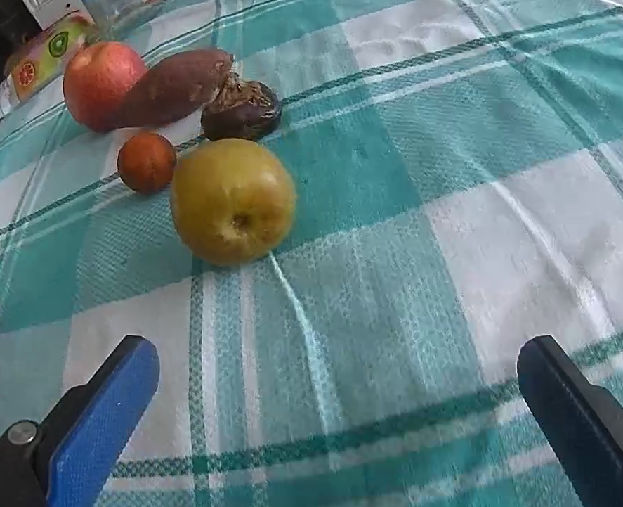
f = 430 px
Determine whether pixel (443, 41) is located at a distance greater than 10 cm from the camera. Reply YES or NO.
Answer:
YES
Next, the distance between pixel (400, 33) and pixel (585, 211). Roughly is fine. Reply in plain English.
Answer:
The distance from pixel (400, 33) to pixel (585, 211) is 16 cm.
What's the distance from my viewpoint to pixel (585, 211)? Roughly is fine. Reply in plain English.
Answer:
Pixel (585, 211) lies at roughly 14 cm from the camera.
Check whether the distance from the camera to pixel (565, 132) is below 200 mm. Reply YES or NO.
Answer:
YES
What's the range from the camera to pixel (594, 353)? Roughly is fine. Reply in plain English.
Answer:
The camera is separated from pixel (594, 353) by 11 cm.
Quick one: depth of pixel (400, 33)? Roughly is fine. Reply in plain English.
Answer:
Pixel (400, 33) is at a depth of 24 cm.
